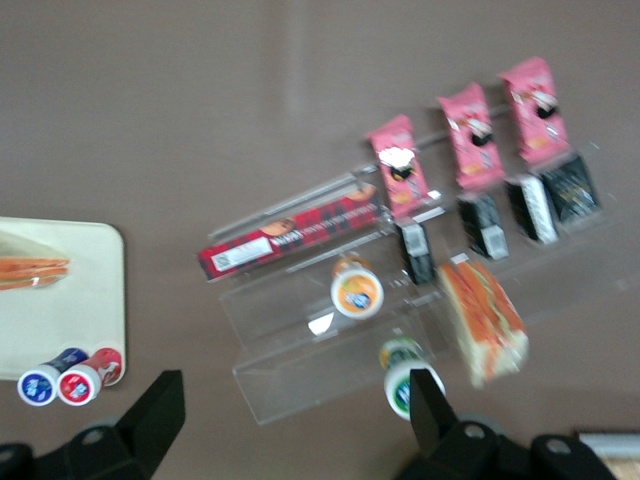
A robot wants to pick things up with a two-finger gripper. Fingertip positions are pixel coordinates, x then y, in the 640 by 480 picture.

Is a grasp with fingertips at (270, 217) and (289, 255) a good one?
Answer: Yes

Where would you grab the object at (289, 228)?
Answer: [[282, 209], [300, 254]]

